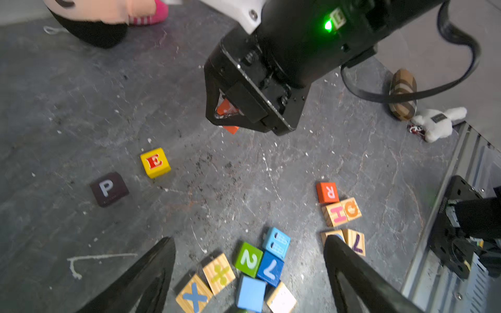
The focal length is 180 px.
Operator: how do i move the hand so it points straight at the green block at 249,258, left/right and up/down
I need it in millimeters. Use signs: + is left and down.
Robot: (1, 130)
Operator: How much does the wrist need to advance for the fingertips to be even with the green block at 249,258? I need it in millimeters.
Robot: 79
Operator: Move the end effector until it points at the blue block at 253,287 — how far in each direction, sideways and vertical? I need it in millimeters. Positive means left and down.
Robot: (-4, 149)
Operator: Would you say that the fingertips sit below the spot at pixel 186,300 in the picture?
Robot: no
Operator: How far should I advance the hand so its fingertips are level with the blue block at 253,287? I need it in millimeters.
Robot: 57
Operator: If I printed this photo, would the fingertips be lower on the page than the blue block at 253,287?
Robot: no
